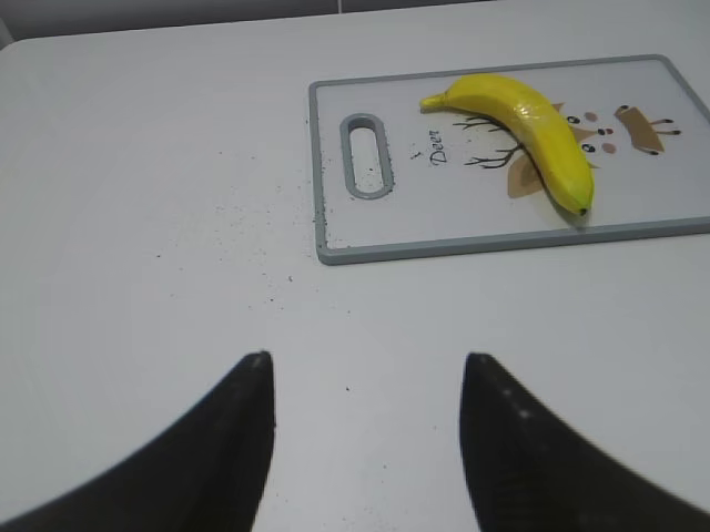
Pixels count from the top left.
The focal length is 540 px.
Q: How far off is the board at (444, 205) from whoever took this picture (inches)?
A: 17.4 inches.
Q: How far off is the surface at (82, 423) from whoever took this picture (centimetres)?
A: 34.9 centimetres.
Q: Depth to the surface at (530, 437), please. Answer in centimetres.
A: 8.4 centimetres.
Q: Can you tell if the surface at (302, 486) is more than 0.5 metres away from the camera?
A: No.
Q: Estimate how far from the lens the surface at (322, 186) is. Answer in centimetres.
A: 46.6 centimetres.
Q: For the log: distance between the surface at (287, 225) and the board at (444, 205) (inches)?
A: 5.1 inches.
